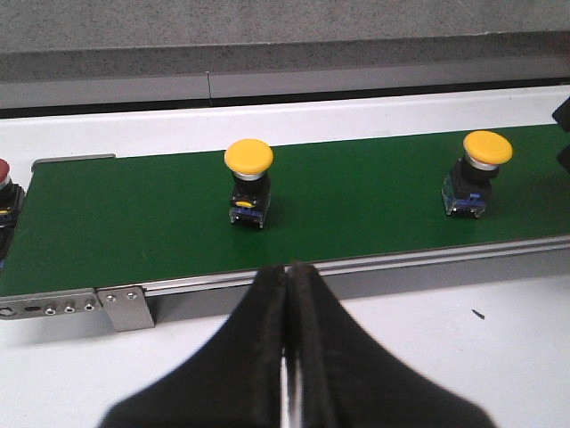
How far from the surface at 538,54 is the surface at 136,376?
640 mm.
How far back from the lens is the surface at 404,77?
625 mm.
Give the depth of the surface at 538,54 relative to the camera.
615 mm.
Give the 3D distance separating the surface at 498,90 and the surface at 404,77.
150 mm.
From where this photo was taken, how far away is the surface at 136,213?
390 mm.
Any idea how far the surface at 136,213 is from the surface at 213,180?
76 mm.
Depth estimate for the surface at 498,90, please.
655 mm.
